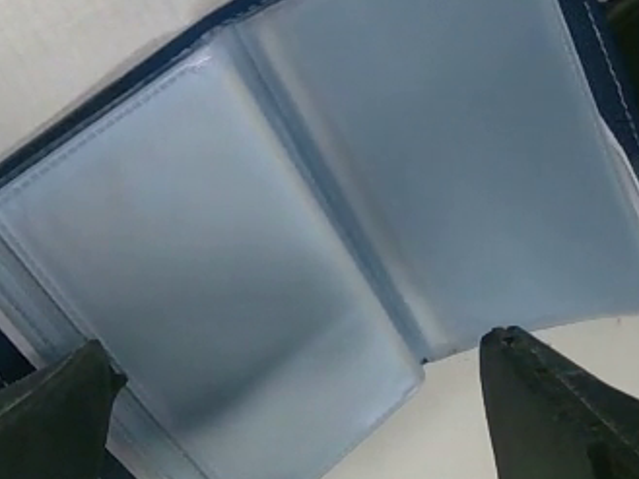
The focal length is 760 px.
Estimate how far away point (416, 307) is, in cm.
18.5
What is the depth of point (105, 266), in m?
0.14
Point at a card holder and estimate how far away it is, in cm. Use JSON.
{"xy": [298, 212], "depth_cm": 15.8}
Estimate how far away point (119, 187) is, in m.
0.14
